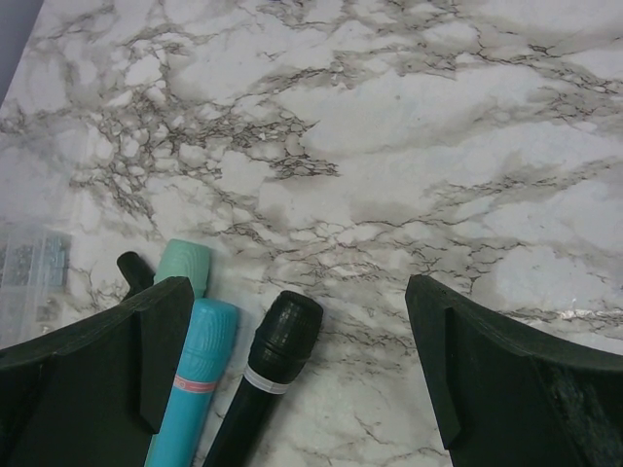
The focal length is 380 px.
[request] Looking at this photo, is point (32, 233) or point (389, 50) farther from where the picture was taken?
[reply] When point (32, 233) and point (389, 50) are compared by camera distance, the farther is point (32, 233).
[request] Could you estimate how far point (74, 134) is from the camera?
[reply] The image puts point (74, 134) at a depth of 47.6 centimeters.
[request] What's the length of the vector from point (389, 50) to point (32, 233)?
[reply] A string stretched from point (389, 50) to point (32, 233) would measure 45.1 centimeters.
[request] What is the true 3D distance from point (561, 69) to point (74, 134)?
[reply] The direct distance between point (561, 69) and point (74, 134) works out to 52.3 centimeters.
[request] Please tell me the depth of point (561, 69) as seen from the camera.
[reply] The z-distance from the camera to point (561, 69) is 27.9 centimeters.
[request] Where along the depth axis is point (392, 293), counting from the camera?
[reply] The range from the camera to point (392, 293) is 29.2 centimeters.
